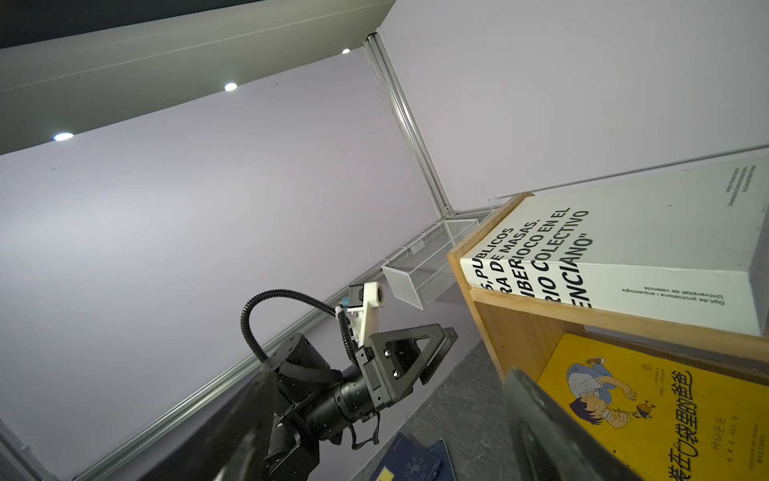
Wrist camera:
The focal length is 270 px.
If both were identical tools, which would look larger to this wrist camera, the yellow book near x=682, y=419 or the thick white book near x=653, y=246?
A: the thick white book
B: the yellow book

A: the thick white book

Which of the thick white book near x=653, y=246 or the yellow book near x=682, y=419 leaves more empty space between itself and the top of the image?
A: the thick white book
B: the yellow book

B: the yellow book

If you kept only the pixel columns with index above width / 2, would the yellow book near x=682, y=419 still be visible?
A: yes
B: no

A: yes

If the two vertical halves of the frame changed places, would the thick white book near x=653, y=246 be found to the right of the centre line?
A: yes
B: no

B: no

